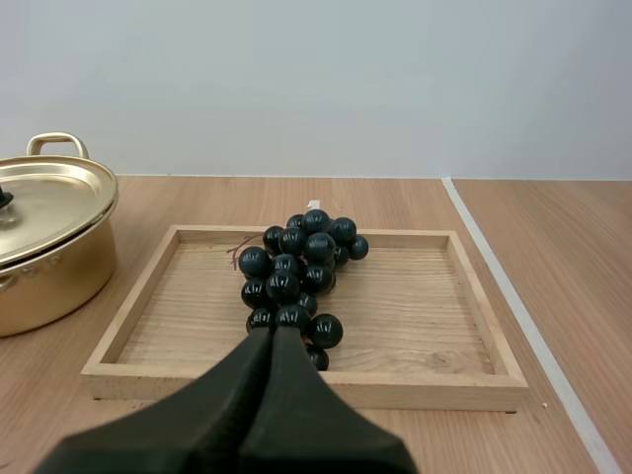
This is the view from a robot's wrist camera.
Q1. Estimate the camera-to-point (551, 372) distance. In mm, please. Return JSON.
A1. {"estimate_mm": 252}

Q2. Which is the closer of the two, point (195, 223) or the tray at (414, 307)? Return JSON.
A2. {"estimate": "tray at (414, 307)"}

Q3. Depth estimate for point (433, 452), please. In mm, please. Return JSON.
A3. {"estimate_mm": 209}

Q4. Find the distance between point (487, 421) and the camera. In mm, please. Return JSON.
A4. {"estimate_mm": 225}

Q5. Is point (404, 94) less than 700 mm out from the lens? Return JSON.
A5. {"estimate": true}

